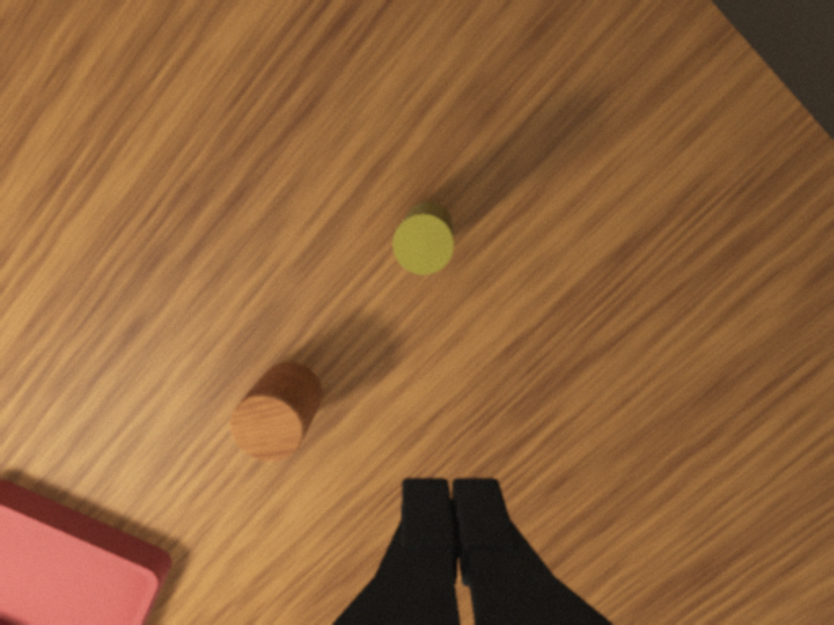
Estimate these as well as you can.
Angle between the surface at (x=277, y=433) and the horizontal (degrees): 0
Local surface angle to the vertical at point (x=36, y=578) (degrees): 90
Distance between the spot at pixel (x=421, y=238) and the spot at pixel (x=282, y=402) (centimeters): 12.8
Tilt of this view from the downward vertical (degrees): 16
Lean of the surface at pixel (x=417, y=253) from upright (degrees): 90
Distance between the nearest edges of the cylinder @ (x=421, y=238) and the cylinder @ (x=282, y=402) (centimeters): 10.8
